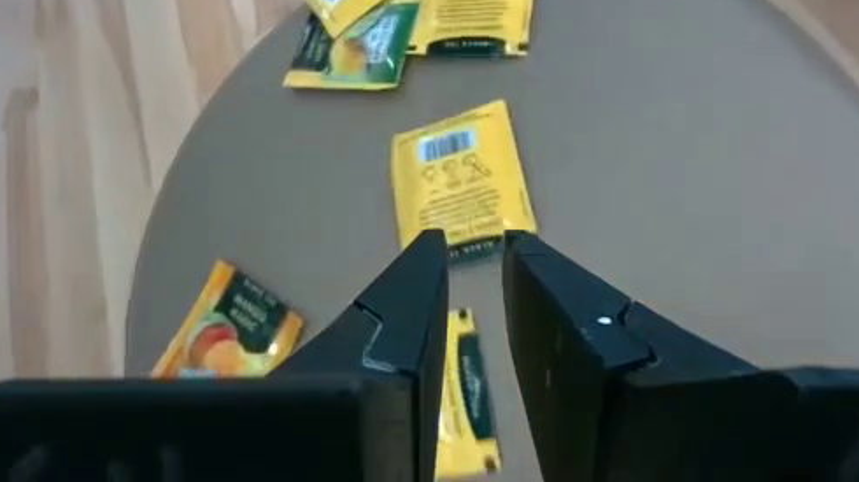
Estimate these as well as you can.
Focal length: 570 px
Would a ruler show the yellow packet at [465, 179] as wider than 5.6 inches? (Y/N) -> N
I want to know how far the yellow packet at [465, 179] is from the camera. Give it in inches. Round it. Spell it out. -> eleven inches
